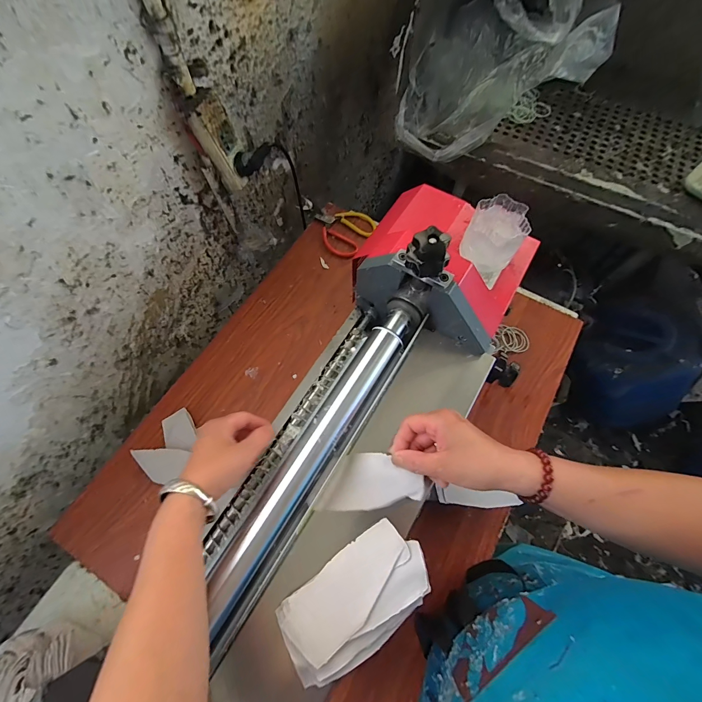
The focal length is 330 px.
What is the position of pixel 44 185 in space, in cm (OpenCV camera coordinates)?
(-35.9, -19.4, 39.0)

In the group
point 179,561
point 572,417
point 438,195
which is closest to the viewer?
point 179,561

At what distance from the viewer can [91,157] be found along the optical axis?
0.418 metres

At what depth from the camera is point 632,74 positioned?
84.4 cm

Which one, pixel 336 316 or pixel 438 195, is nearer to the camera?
pixel 438 195

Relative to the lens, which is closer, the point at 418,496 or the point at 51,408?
the point at 418,496

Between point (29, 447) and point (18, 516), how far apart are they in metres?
0.151

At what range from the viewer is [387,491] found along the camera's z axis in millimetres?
361

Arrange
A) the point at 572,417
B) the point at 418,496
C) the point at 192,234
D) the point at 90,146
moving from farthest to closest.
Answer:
the point at 572,417 → the point at 192,234 → the point at 90,146 → the point at 418,496

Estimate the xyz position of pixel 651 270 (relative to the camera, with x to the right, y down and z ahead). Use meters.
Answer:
(0.940, -0.251, 1.040)

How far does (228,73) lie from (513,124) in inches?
24.62

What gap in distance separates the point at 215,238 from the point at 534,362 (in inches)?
26.67

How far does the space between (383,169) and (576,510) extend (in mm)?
1400

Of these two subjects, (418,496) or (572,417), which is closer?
(418,496)

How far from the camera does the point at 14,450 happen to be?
1.687 feet

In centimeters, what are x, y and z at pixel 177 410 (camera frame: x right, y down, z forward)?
(-31.1, 10.6, 59.6)

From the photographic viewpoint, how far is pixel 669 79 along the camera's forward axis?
2.529ft

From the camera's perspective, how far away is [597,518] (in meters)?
0.296

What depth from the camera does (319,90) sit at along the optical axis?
0.755m

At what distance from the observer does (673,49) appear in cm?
74.9

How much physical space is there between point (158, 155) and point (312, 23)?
0.428 meters

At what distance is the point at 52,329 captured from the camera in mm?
478

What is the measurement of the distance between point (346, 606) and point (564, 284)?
1.158 metres
